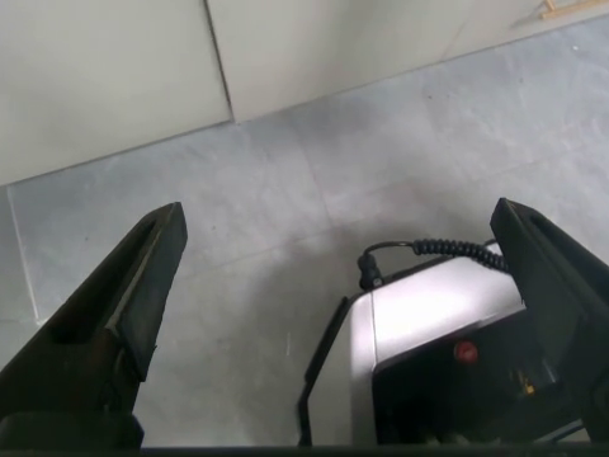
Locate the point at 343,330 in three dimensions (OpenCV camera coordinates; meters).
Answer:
(0.050, 0.135, 0.541)

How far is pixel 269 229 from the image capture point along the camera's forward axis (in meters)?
0.786

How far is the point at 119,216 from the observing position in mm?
774

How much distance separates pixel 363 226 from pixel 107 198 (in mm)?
488

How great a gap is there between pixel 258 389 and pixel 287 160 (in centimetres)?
43.1

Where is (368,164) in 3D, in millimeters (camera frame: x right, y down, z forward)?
(127, -127, 825)

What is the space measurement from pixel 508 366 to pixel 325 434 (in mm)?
254

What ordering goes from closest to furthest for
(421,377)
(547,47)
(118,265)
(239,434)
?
(118,265) < (421,377) < (239,434) < (547,47)

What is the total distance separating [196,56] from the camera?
1.706 feet

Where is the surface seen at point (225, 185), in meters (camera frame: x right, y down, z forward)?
(-0.153, -0.081, 0.796)

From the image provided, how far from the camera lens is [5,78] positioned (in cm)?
44.5

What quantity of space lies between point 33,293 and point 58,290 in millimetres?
41

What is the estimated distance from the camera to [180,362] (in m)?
0.734

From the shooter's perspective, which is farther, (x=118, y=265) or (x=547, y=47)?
(x=547, y=47)

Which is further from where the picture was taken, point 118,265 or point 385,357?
point 385,357

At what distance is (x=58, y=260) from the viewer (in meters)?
0.756

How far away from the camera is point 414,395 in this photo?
1.744 ft

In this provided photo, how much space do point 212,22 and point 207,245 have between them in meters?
0.410

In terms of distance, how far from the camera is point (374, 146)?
832mm

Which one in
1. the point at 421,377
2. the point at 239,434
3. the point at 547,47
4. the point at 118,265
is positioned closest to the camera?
the point at 118,265

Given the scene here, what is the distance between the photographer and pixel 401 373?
0.534 metres

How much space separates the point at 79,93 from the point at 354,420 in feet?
1.746

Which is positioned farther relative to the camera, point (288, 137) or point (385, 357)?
point (288, 137)
